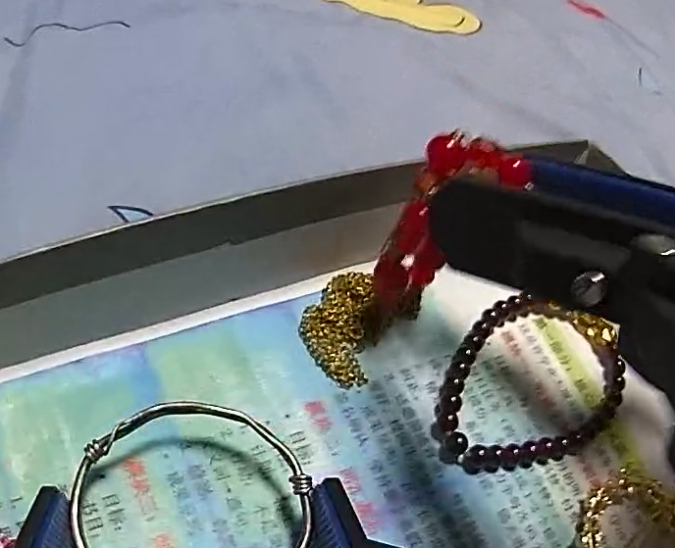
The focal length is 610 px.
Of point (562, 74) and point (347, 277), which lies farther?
point (562, 74)

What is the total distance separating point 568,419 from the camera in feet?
0.528

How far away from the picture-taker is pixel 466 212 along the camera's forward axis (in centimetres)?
11.5

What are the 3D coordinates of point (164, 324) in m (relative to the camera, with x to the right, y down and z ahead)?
(-0.043, 0.012, 0.146)

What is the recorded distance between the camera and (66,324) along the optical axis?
0.129 m

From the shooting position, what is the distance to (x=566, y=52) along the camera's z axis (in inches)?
14.03

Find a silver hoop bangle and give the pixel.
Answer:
(191, 519)

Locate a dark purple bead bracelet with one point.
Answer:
(518,391)

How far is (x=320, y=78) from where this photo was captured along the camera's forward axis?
24.7 centimetres

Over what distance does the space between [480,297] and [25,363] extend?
0.424 feet

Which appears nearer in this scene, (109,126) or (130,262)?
(130,262)

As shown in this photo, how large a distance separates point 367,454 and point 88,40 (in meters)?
0.207

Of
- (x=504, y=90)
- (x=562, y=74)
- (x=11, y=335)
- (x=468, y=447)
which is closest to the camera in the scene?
(x=11, y=335)

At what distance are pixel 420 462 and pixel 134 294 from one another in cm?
8.0

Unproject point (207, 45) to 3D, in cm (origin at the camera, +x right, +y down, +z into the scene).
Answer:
(-5.2, -10.1, 24.8)

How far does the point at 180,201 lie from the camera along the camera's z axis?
18.0 centimetres

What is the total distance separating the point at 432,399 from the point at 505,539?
4.1cm

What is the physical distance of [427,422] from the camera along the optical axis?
0.150 m

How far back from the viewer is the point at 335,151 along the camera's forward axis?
0.706 ft
